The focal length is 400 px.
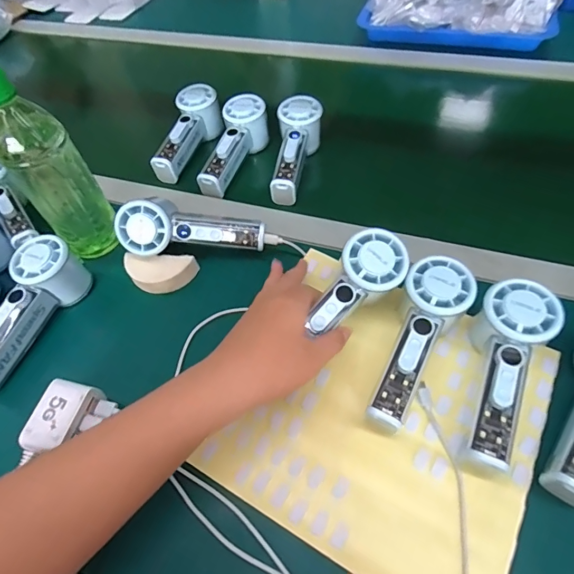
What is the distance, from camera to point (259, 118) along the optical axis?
1.794 feet

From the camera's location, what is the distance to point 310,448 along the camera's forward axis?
0.33 meters

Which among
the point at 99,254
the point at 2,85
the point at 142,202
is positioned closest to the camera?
the point at 2,85

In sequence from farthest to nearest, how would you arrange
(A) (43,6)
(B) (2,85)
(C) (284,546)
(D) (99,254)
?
(A) (43,6) → (D) (99,254) → (B) (2,85) → (C) (284,546)

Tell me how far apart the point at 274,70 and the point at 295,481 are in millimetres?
999

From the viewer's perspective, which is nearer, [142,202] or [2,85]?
[2,85]

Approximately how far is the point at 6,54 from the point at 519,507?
1223mm

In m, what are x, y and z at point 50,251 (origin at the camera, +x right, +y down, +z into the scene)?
(-0.235, -0.035, 0.401)

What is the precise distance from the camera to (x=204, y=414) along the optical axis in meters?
0.27

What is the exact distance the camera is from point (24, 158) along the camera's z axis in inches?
14.40

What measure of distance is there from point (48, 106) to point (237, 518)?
5.884 feet

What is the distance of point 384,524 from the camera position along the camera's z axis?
29.5 cm

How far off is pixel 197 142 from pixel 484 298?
0.43 m

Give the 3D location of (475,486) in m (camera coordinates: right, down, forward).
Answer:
(0.142, 0.151, 0.306)

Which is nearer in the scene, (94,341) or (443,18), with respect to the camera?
(94,341)

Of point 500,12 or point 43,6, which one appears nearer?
point 500,12

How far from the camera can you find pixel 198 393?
271 mm

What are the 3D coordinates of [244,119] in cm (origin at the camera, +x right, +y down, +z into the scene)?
(-5.6, -22.2, 53.6)

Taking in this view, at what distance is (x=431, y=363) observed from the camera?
1.202ft

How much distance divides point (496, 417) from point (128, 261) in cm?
37.6

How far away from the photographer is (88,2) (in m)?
0.93

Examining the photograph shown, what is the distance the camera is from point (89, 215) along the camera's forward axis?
446 millimetres

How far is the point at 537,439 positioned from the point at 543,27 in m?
0.69
